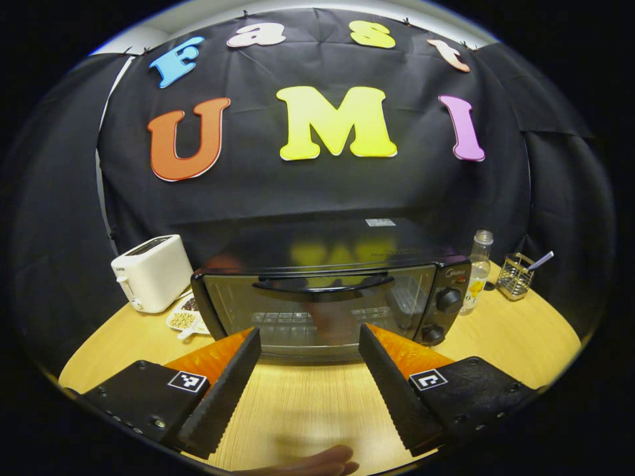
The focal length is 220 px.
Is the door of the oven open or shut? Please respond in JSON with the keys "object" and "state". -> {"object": "oven door", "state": "shut"}
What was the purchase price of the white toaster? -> The price of the toaster cannot be determined from the photograph.
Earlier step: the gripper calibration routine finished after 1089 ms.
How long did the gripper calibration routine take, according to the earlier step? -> 1089 ms
Depth estimate for the point at (182, 320), please. Use centimeters. A rough figure will do. -> 34 cm
Camera distance of the black electric oven at (327, 297)? Use centimeters. A rough figure will do. -> 18 cm
For the white toaster at (151, 272) and the small bottle at (479, 268), how much farther from the camera is the first? Use centimeters. A rough figure will do. -> 6 cm
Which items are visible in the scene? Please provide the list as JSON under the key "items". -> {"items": ["black oven", "white toaster", "clear bottle", "metal wire holder", "white dish", "wooden table", "colourful letters", "black curtain", "gripper fingers", "human hand"]}
the depth at point (448, 128)? Use centimeters. A rough figure will do. -> 50 cm
